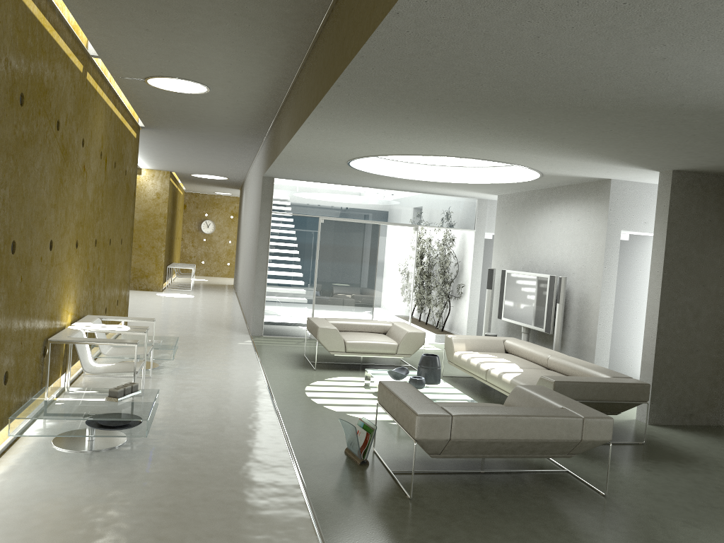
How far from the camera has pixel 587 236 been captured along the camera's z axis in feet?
26.2

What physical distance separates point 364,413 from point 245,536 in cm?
285

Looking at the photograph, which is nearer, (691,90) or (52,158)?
(691,90)

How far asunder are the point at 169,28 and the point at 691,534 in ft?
17.4

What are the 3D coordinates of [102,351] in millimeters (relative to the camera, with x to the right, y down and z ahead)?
(-2623, 810, 6328)

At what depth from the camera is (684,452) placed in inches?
226

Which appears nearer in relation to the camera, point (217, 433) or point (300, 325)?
point (217, 433)

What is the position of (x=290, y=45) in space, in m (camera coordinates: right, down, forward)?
(-0.61, -1.92, 5.33)

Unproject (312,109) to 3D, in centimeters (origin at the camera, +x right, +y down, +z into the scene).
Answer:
(-41, -131, 510)

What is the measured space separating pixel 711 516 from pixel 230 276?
885 inches

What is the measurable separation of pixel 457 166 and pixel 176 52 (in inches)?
182

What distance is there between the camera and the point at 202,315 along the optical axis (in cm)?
1278

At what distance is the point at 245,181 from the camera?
17464 millimetres

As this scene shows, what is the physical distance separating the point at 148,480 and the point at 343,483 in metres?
1.30

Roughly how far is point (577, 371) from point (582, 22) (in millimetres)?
4549

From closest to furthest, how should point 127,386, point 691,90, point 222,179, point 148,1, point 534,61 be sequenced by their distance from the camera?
1. point 534,61
2. point 691,90
3. point 148,1
4. point 127,386
5. point 222,179

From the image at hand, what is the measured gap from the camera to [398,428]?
18.9ft

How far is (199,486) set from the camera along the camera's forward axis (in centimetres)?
408

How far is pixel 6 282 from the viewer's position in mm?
4184

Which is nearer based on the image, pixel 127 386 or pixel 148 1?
pixel 148 1

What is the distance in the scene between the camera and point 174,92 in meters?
7.40

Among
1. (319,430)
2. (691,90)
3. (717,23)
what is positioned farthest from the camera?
(319,430)

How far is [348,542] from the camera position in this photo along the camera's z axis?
348 centimetres
